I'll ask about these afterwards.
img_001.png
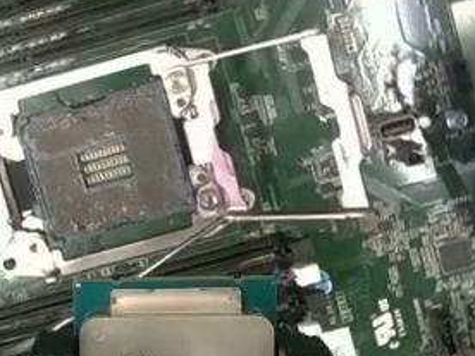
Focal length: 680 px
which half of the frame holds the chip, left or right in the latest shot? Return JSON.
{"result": "left"}
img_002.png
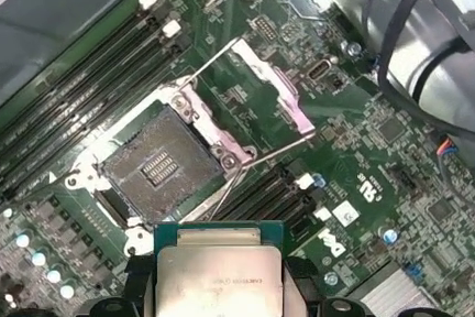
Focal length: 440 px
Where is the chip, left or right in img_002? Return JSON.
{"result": "left"}
